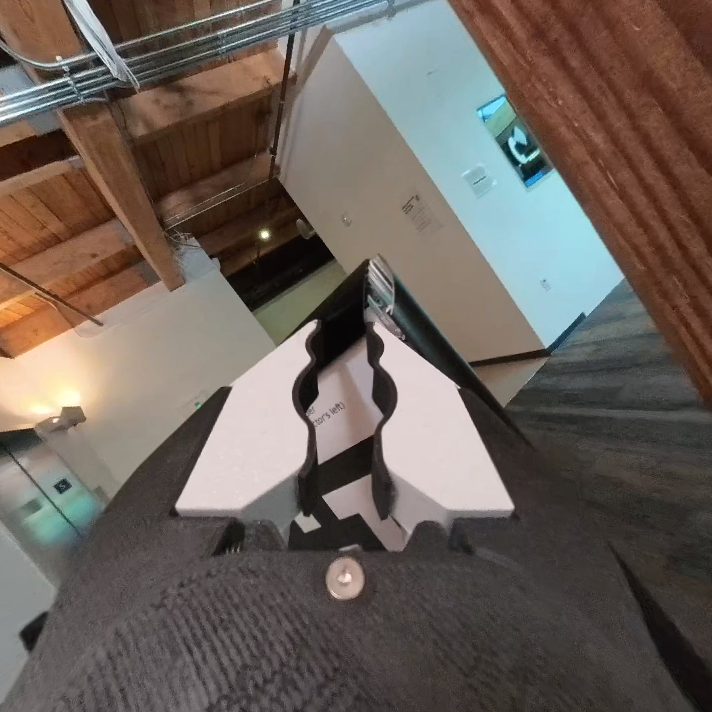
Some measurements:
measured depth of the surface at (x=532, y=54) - 0.163 m
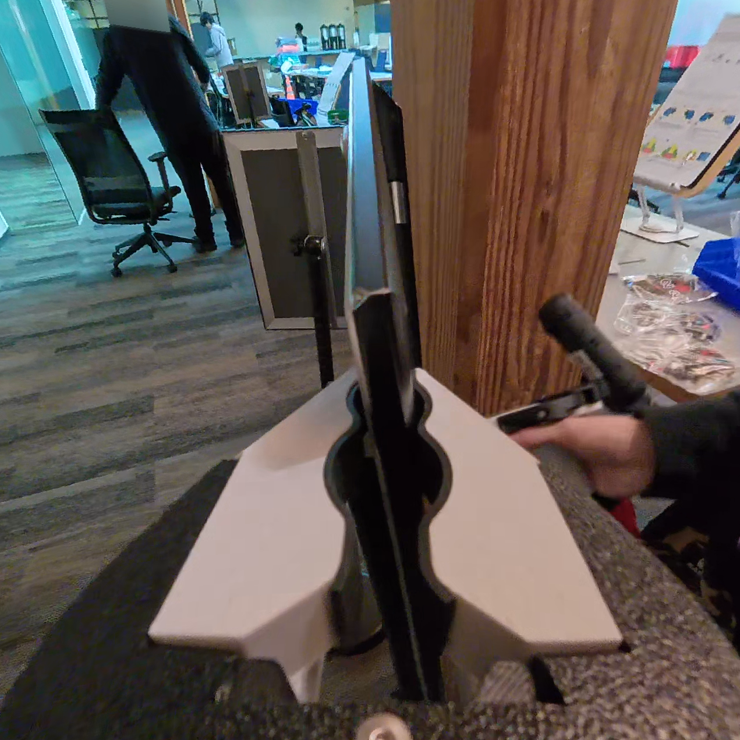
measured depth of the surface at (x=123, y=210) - 3.353 m
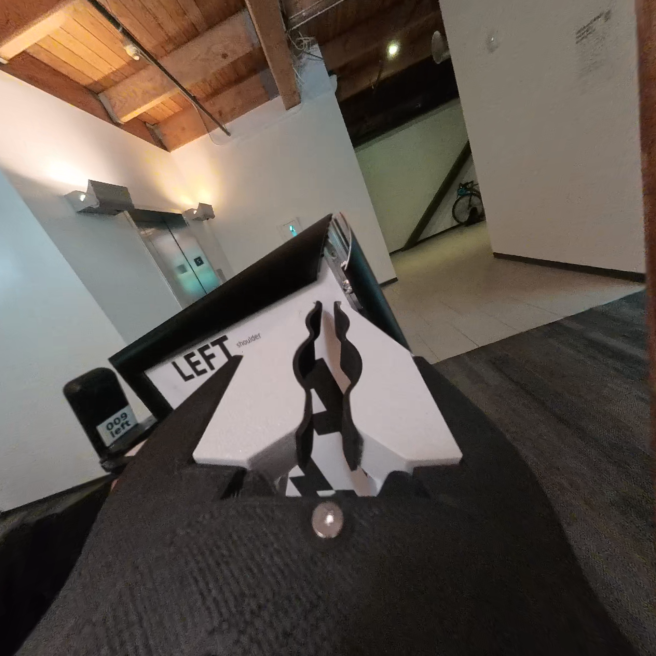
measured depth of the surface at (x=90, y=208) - 2.171 m
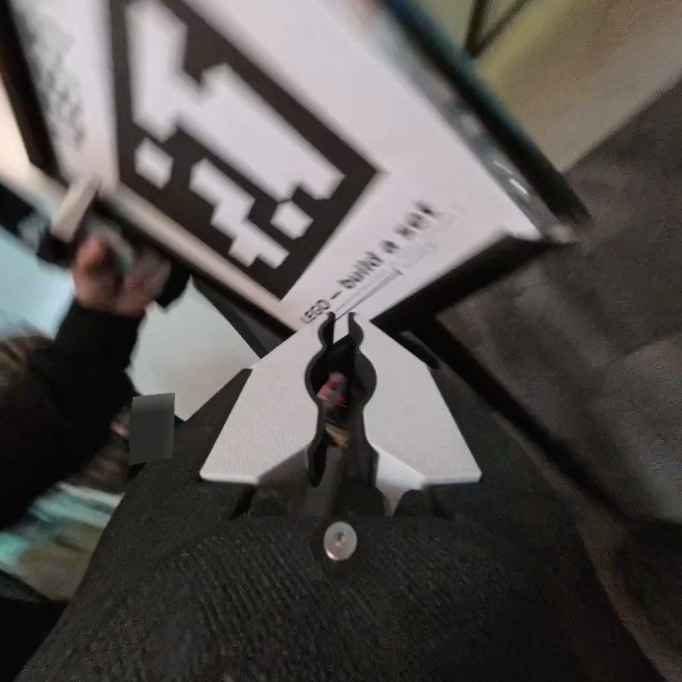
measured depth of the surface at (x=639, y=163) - 1.264 m
